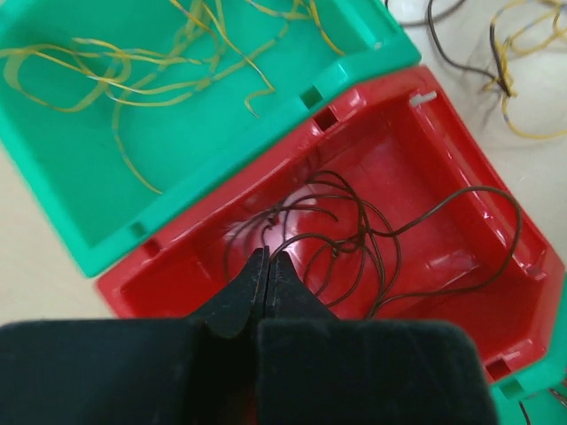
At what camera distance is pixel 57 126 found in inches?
6.76

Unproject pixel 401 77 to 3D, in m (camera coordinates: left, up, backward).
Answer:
(-0.049, 0.059, -0.145)

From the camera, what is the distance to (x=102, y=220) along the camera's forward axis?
0.16 metres

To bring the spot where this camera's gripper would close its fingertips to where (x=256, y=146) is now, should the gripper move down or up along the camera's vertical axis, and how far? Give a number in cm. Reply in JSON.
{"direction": "up", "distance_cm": 4.3}

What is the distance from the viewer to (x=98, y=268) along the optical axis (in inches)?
5.86

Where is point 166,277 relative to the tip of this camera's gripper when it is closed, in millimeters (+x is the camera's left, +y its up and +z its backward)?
(57, -15, -32)

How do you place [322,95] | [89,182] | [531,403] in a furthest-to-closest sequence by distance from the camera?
1. [531,403]
2. [89,182]
3. [322,95]

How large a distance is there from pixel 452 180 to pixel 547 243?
5.2 cm

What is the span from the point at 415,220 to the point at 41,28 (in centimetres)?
20.9

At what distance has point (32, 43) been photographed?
0.16 metres

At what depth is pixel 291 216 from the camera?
0.684ft

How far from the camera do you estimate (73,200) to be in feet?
0.51

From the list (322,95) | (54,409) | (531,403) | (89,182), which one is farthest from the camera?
(531,403)

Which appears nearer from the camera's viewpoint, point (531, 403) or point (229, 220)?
point (229, 220)

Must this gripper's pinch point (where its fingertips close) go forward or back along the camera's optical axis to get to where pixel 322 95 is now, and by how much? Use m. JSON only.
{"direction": "back", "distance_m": 0.023}

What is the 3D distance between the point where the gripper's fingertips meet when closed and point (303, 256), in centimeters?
6.3

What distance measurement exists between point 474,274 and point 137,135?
0.22 meters

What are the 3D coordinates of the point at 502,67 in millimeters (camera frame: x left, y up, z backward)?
(-113, 78, -179)

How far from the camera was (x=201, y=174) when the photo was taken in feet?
0.45

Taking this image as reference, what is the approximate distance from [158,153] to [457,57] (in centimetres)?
18.5

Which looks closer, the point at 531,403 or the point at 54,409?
the point at 54,409

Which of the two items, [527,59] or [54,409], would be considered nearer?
[54,409]

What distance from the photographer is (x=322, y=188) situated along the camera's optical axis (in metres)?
0.20

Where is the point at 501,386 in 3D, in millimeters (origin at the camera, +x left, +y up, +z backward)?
(-81, -63, -128)

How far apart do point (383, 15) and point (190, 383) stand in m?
0.17

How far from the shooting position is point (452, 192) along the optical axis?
165 mm

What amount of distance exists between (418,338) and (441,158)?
14.1cm
